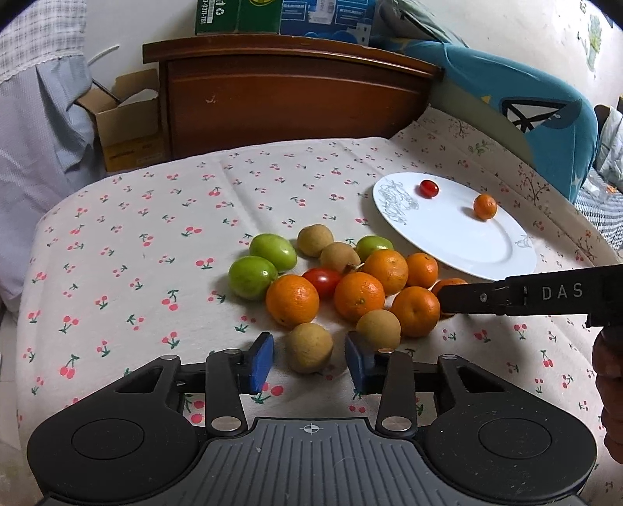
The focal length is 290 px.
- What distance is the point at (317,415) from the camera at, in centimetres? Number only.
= 13.9
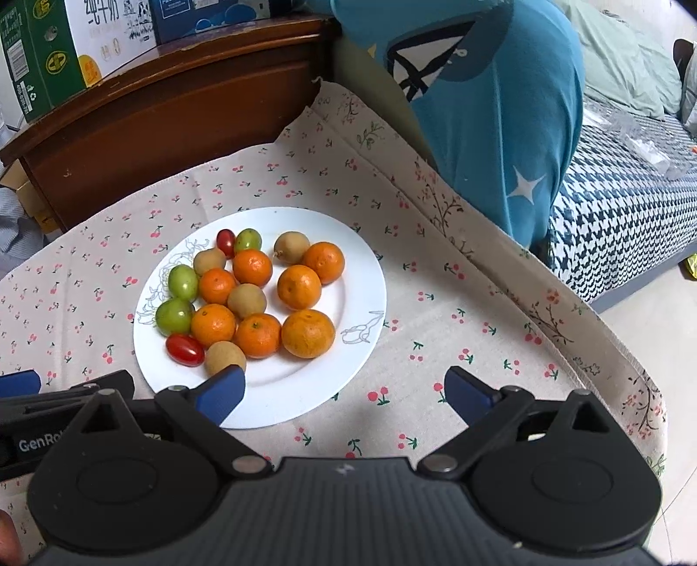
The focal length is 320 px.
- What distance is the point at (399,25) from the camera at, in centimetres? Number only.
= 18.7
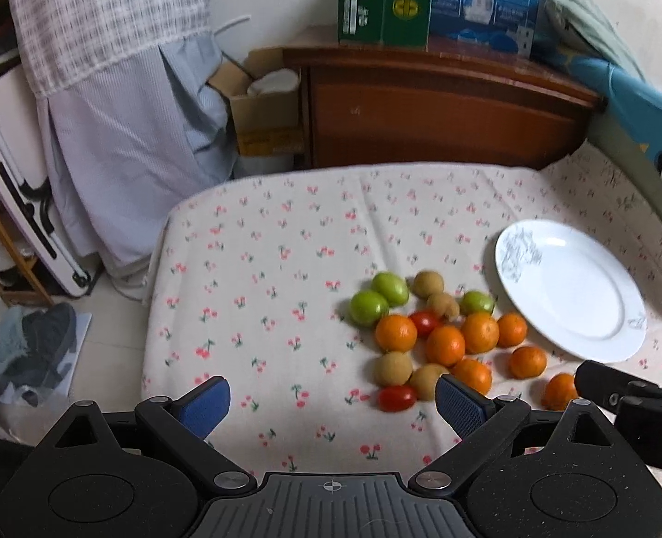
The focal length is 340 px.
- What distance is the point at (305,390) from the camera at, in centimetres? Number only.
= 24.4
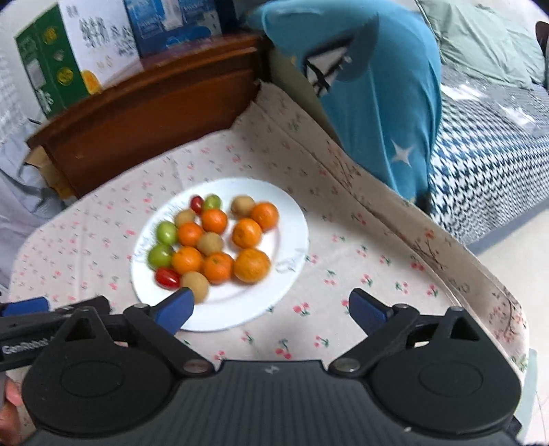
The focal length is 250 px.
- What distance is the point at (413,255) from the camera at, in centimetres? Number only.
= 21.8
